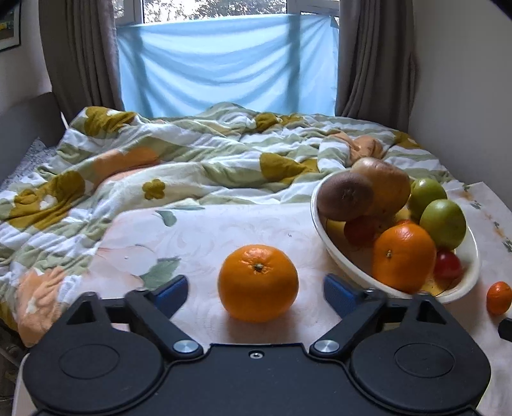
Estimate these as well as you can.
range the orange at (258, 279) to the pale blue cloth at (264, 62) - 1.388 m
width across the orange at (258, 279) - 0.056 m
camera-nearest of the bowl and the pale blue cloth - The bowl
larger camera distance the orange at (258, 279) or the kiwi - The kiwi
